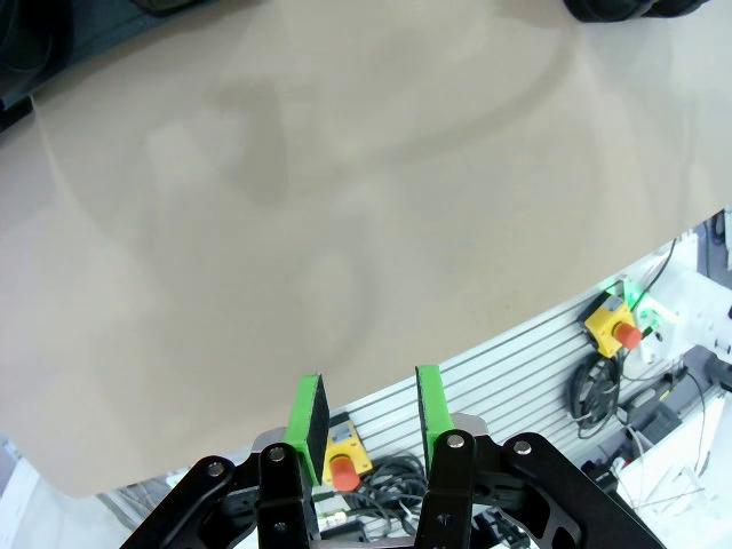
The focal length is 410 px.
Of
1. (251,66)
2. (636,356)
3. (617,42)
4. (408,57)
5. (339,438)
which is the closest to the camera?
(251,66)

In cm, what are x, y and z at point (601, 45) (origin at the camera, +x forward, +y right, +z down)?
(34.5, 25.1, -25.3)

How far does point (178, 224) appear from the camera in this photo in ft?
1.033

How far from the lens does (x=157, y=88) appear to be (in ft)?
0.895

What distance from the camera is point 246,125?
30.2 cm

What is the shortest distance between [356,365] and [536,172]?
0.262 metres

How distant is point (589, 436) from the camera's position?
0.727 meters

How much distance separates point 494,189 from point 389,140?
0.371 feet

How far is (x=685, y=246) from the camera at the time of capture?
0.646 meters

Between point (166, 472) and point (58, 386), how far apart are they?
154 mm

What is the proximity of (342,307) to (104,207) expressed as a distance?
229mm

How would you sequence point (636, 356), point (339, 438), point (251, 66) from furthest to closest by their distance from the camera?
point (636, 356) → point (339, 438) → point (251, 66)

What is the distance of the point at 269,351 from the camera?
1.226ft

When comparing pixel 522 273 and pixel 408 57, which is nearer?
pixel 408 57

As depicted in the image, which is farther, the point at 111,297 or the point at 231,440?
the point at 231,440

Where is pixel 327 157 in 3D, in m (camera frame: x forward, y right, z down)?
(0.327, -0.033, -0.101)

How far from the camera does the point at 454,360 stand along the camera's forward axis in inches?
23.84

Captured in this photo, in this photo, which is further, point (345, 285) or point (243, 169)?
point (345, 285)

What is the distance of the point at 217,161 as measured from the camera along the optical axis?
1.005ft

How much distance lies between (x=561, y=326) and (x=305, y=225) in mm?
491

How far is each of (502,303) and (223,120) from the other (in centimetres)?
32.1

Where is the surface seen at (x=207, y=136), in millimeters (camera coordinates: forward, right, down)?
(298, -126, -114)

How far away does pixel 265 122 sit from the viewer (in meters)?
0.305
